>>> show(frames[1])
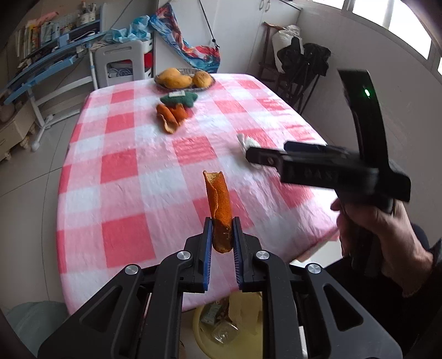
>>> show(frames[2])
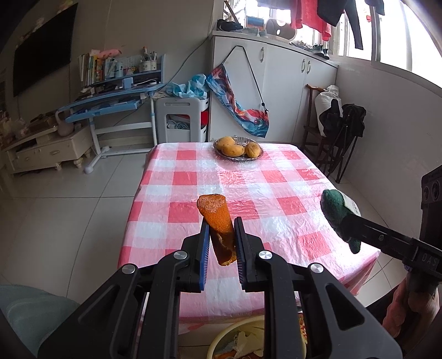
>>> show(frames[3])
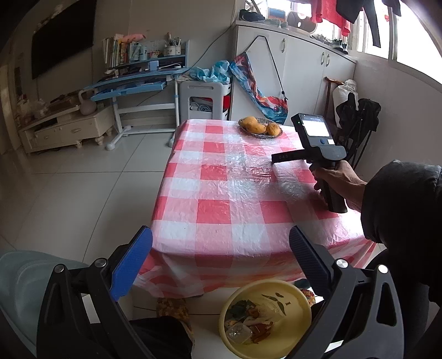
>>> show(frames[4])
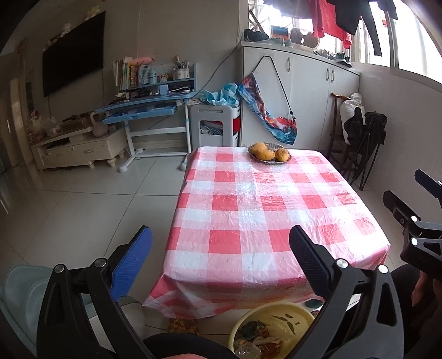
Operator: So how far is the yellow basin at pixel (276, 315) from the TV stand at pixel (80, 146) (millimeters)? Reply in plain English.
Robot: From the yellow basin at pixel (276, 315) to the TV stand at pixel (80, 146) it is 1914 mm.
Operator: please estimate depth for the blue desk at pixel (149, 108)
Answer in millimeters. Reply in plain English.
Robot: The distance between the lens and the blue desk at pixel (149, 108) is 1036 mm.
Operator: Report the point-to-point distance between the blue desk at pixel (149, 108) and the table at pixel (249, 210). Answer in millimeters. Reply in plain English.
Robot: The blue desk at pixel (149, 108) and the table at pixel (249, 210) sit about 1035 mm from each other.
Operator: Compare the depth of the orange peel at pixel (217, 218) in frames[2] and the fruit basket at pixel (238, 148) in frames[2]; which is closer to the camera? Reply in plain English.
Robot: In the comparison between the orange peel at pixel (217, 218) in frames[2] and the fruit basket at pixel (238, 148) in frames[2], the closer to the camera is the orange peel.
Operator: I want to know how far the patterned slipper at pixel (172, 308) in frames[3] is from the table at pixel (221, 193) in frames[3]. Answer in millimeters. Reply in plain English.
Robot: Going straight from the patterned slipper at pixel (172, 308) in frames[3] to the table at pixel (221, 193) in frames[3] covers 417 mm.
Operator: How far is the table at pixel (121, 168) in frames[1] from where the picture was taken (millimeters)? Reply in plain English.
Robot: The table at pixel (121, 168) in frames[1] is at a depth of 204 mm.
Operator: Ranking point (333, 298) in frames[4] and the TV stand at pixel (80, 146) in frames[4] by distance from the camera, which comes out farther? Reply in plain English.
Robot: Between point (333, 298) in frames[4] and the TV stand at pixel (80, 146) in frames[4], the more distant from the lens is the TV stand at pixel (80, 146) in frames[4].
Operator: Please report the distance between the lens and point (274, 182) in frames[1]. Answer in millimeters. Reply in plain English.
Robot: The distance between the camera and point (274, 182) in frames[1] comes out to 233 mm.
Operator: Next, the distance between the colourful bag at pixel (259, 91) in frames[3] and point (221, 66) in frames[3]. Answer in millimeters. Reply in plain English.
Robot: The 3D distance between the colourful bag at pixel (259, 91) in frames[3] and point (221, 66) in frames[3] comes to 367 mm.
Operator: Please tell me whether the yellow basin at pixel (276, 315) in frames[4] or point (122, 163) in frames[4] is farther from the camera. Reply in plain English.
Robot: Of the yellow basin at pixel (276, 315) in frames[4] and point (122, 163) in frames[4], the more remote from the camera is point (122, 163) in frames[4].
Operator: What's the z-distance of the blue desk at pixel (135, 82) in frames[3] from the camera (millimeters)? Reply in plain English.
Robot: Seen from the camera, the blue desk at pixel (135, 82) in frames[3] lies at a depth of 927 mm.
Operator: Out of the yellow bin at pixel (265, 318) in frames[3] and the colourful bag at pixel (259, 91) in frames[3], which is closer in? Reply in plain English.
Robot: In the comparison between the yellow bin at pixel (265, 318) in frames[3] and the colourful bag at pixel (259, 91) in frames[3], the closer to the camera is the yellow bin.
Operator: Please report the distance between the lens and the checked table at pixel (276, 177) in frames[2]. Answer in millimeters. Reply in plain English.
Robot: From the look of it, the checked table at pixel (276, 177) in frames[2] is 428 mm from the camera.
